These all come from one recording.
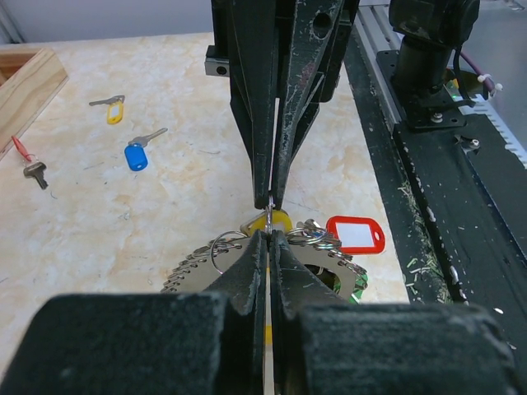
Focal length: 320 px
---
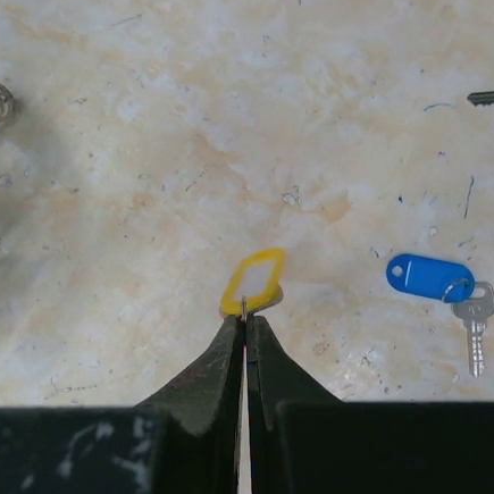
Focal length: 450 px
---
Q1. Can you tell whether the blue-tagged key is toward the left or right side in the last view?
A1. right

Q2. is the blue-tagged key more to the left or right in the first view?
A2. left

